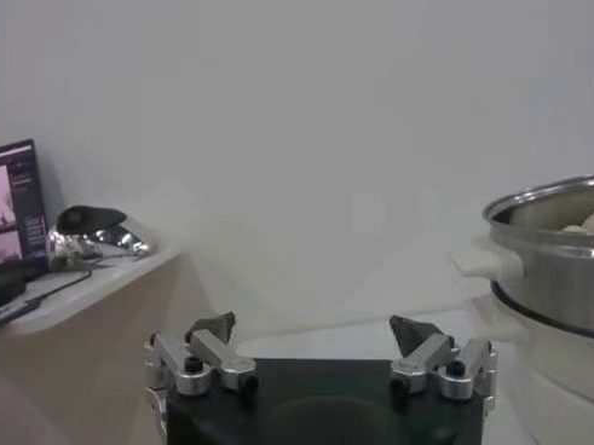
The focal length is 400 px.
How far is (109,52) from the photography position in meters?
0.738

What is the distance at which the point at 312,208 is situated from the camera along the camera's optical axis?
2.324 feet

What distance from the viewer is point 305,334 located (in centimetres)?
72.2

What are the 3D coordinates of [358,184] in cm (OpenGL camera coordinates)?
(10.7, 6.6, -68.9)

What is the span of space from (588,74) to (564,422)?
540 millimetres

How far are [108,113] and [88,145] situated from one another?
0.076 meters

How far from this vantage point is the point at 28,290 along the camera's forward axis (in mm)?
594

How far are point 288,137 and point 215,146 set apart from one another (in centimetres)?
13.5

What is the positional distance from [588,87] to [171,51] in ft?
2.277

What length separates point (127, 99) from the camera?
0.743 metres

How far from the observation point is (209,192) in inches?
29.04

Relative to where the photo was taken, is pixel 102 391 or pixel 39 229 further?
pixel 102 391

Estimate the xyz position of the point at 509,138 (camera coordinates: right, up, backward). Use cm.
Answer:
(34.4, 13.6, -63.8)

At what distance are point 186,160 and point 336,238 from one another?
31.1cm

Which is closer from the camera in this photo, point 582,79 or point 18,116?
point 582,79

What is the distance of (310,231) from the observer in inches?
28.16

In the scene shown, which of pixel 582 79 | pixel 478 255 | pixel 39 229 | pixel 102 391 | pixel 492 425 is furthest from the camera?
pixel 102 391

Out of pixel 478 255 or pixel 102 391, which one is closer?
pixel 478 255

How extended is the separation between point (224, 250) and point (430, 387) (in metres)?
0.624

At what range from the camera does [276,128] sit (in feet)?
2.299

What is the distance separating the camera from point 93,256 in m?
0.691

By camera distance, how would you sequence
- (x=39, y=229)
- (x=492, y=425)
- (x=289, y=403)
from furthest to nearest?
(x=39, y=229)
(x=492, y=425)
(x=289, y=403)

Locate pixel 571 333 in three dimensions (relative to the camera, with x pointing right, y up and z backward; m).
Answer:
(0.193, -0.078, -0.276)
